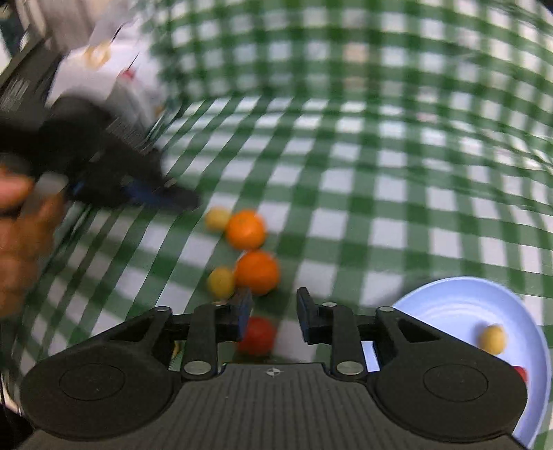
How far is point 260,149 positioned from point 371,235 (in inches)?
7.43

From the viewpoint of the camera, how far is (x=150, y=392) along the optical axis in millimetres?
44

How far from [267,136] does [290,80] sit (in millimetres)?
129

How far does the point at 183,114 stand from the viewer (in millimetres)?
448

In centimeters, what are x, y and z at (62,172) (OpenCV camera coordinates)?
(-14.3, -4.0, 12.8)

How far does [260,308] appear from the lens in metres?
0.217

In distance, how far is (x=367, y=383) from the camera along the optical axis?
0.052 metres

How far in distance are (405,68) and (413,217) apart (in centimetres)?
25.0

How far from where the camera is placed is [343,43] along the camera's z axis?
0.309 m

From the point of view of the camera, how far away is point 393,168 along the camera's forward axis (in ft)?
0.912

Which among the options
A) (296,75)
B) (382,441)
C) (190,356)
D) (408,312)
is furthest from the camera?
(296,75)

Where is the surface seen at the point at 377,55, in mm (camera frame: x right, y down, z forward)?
(158, -269, 304)

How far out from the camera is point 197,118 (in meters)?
0.422

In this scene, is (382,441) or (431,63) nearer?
(382,441)

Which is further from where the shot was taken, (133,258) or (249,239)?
(133,258)

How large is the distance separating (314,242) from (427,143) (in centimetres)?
21.6

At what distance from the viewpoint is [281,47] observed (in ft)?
1.122

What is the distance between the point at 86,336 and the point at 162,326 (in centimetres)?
22.7

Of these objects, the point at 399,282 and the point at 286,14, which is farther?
the point at 286,14

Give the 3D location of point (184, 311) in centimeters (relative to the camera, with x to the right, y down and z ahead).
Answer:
(-8.4, 7.4, 22.3)

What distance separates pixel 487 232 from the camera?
0.679ft

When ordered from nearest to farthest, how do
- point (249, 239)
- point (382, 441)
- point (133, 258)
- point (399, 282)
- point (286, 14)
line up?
point (382, 441), point (399, 282), point (249, 239), point (133, 258), point (286, 14)

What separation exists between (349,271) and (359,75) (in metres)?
0.312
